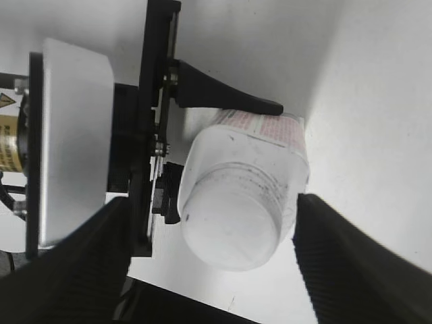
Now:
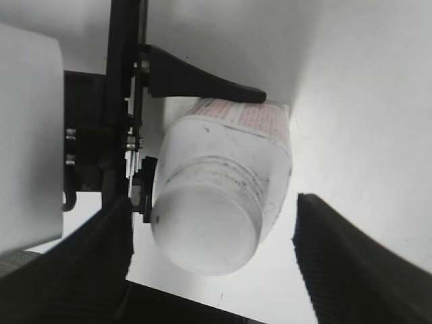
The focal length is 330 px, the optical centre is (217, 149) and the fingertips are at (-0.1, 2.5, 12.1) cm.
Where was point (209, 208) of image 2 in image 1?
[235, 208]
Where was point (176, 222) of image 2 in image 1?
[204, 221]
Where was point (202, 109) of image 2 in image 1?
[226, 119]
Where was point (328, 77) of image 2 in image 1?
[341, 92]
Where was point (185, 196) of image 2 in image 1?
[213, 197]
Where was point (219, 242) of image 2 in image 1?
[242, 240]
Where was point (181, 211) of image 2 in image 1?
[209, 211]
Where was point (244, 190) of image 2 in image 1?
[266, 194]
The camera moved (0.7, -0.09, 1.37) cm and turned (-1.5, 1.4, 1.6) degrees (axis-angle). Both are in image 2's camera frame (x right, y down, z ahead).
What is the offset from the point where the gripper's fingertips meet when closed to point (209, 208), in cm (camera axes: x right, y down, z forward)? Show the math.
Same point in image 1: (235, 208)
Lens distortion: small
Without the rotation = (235, 208) rotated by (1.5, -1.4, -1.6) degrees = (228, 199)
Parallax in x = 228 - 209 = 19 px
Pixels from centre = 228 - 217 = 11 px
Depth = (focal length · move right - pixels from centre · move ahead) / parallax = (330 · 0.7 - 11 · 1.37) / 19 = (231 - 15.07) / 19 = 215.93 / 19 = 11.4 cm
Right of the camera = (x - centre x) · depth / focal length = (209 - 217) · 11.4 / 330 = -0.3 cm
Down from the camera = (y - centre y) · depth / focal length = (208 - 149) · 11.4 / 330 = 2.0 cm
From the fingertips = (right, down, depth) - fingertips = (-0.3, 2.0, 11.4) - (-0.1, 2.5, 12.1) = (-0.2, -0.5, -0.7) cm
Between the fingers? yes
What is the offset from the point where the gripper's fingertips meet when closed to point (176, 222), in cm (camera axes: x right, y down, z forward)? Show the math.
Same point in image 1: (204, 221)
Lens distortion: small
Without the rotation = (204, 221) rotated by (1.5, -1.4, -1.6) degrees = (198, 213)
Parallax in x = 198 - 176 = 22 px
Pixels from centre = 198 - 217 = -19 px
Depth = (focal length · move right - pixels from centre · move ahead) / parallax = (330 · 0.7 - (-19) · 1.37) / 22 = (231 - (-26.03)) / 22 = 257.03 / 22 = 11.7 cm
Right of the camera = (x - centre x) · depth / focal length = (176 - 217) · 11.7 / 330 = -1.5 cm
Down from the camera = (y - centre y) · depth / focal length = (222 - 149) · 11.7 / 330 = 2.6 cm
From the fingertips = (right, down, depth) - fingertips = (-1.5, 2.6, 11.7) - (-0.1, 2.5, 12.1) = (-1.4, 0.1, -0.4) cm
Between the fingers? yes
